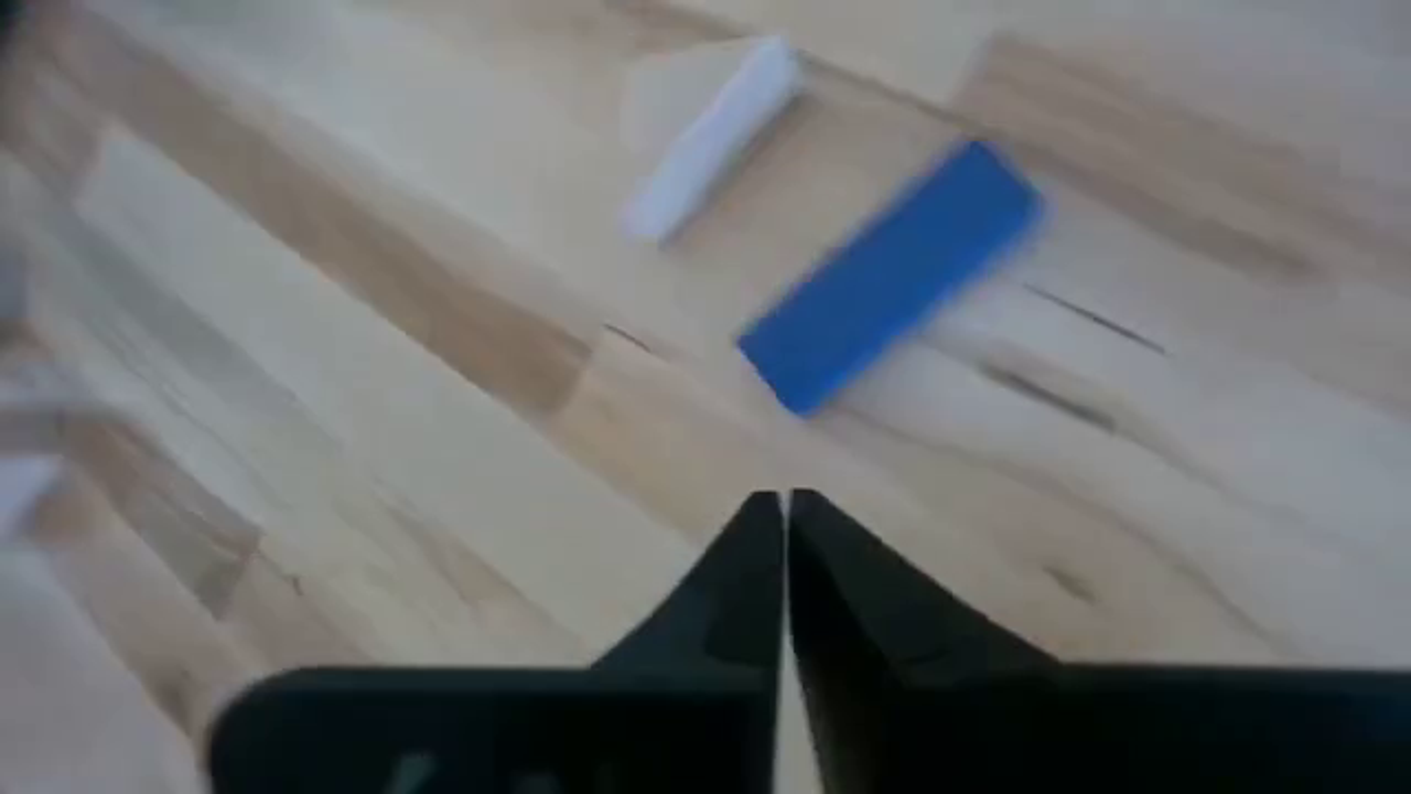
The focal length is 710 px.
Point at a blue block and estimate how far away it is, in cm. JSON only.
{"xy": [966, 208], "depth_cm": 16.5}
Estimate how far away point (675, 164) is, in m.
0.183
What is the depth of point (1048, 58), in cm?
17.3
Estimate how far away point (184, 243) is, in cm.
29.1
